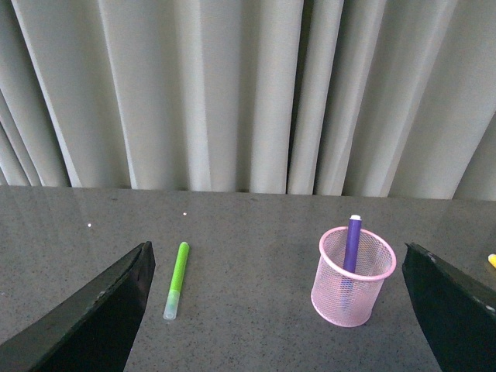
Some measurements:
Query: Straight-line distance, gripper fingertips to the purple pen in metres? Digits only.
Result: 0.324
